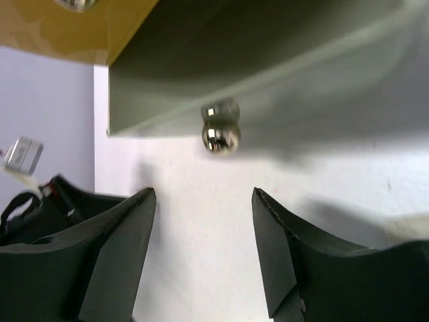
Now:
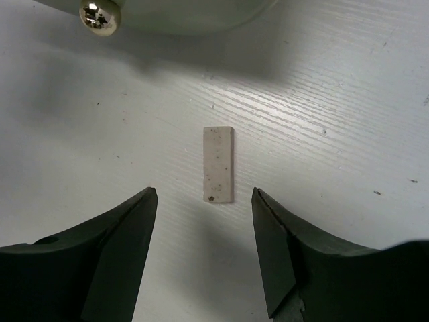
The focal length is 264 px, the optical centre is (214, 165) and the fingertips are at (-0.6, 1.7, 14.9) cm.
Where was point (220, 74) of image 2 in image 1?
[383, 138]
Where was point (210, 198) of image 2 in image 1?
out of view
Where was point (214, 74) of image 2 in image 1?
[375, 139]
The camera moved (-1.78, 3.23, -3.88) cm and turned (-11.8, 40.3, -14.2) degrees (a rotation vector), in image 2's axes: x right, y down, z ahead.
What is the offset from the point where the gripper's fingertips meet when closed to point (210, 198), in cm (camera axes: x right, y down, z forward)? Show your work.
In image 1: out of view, so can't triangulate
Estimated depth: about 19.3 cm
Right of the camera = (x - centre x) * depth / focal length = (210 - 214) * 19.3 / 264 = -0.3 cm
Down from the camera = (y - centre y) * depth / focal length = (198 - 165) * 19.3 / 264 = 2.4 cm
From the fingertips = (right, down, depth) - fingertips = (-0.3, 2.4, 19.3) - (-0.6, 1.7, 14.9) = (0.3, 0.7, 4.4) cm
If I closed now, would that point be between the fingertips? no
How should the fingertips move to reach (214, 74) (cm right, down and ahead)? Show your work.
In image 1: (375, 139)
Lens distortion: small
Without the rotation = (375, 139) rotated by (11.8, -40.3, 14.2) degrees = (183, 103)
Shift in x = 183 - 214 = -31 px
Pixels from centre = 183 - 214 = -31 px
Depth = (focal length * move right - pixels from centre * move ahead) / shift = (264 * (-1.78) - (-31) * (-3.88)) / (-31) = (-469.92 - 120.28) / (-31) = -590.2 / (-31) = 19.0 cm
Right of the camera = (x - centre x) * depth / focal length = (214 - 214) * 19.0 / 264 = 0.0 cm
Down from the camera = (y - centre y) * depth / focal length = (74 - 165) * 19.0 / 264 = -6.5 cm
From the fingertips = (right, down, depth) - fingertips = (0.0, -6.5, 19.0) - (-0.6, 1.7, 14.9) = (0.6, -8.2, 4.1) cm
If I closed now, would that point be between the fingertips? no
